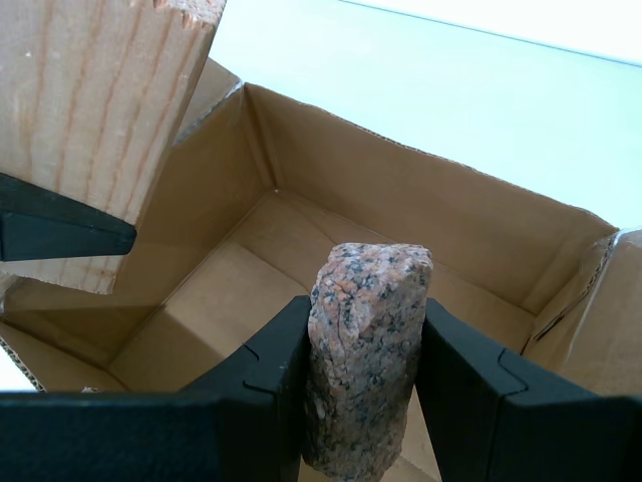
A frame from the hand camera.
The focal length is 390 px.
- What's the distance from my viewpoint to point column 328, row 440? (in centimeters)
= 8.5
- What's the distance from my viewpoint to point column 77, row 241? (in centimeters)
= 10.9
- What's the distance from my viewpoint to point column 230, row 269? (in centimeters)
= 30.0
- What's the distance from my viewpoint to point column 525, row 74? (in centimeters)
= 39.6
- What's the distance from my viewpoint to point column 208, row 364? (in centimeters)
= 26.1
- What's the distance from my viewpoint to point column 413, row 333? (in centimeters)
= 8.6
